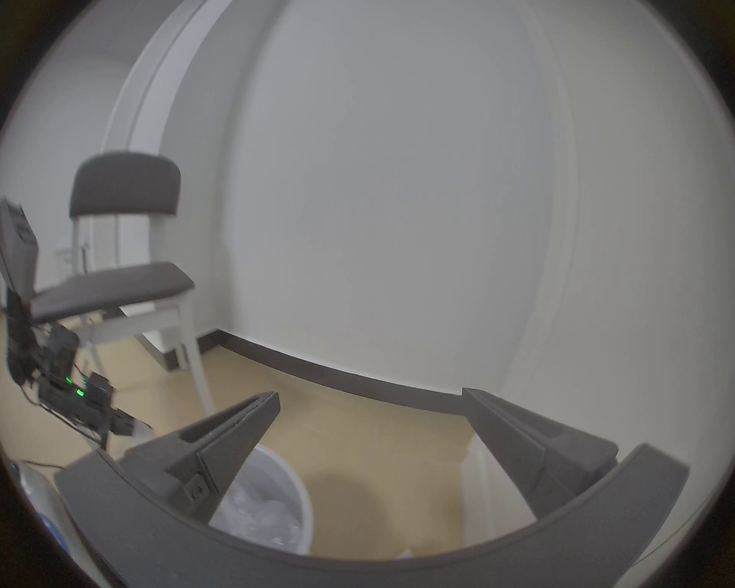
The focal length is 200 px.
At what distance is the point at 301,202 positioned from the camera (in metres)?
0.56

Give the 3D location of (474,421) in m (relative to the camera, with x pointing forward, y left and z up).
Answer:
(0.075, -0.050, -0.059)

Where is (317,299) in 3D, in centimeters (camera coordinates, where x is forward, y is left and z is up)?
(62.2, 16.0, -1.4)

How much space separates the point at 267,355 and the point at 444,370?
2.202 ft

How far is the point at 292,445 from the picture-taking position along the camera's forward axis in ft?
1.43

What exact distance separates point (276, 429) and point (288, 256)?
0.53 meters

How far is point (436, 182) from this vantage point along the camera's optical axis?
0.46 metres

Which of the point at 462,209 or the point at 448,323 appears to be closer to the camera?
the point at 462,209

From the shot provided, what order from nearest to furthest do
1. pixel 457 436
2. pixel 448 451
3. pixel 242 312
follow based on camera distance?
1. pixel 448 451
2. pixel 457 436
3. pixel 242 312

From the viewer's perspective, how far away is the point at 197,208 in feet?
1.87

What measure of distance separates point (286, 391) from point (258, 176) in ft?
2.51

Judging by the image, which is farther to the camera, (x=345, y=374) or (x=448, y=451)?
(x=345, y=374)

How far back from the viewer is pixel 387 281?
55.4 centimetres

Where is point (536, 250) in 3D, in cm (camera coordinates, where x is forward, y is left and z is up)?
(42.9, -45.9, 12.0)

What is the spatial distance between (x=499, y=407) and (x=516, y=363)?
1.155 ft

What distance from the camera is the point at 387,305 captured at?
0.57 meters

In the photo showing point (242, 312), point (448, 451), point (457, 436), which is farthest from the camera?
point (242, 312)

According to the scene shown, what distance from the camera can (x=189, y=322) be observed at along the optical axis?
318 mm

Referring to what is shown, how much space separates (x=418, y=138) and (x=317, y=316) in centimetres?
61.3

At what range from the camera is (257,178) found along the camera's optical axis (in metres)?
0.58

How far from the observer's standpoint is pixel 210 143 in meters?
0.53

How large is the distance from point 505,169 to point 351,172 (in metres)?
0.42

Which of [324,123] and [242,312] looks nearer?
[324,123]
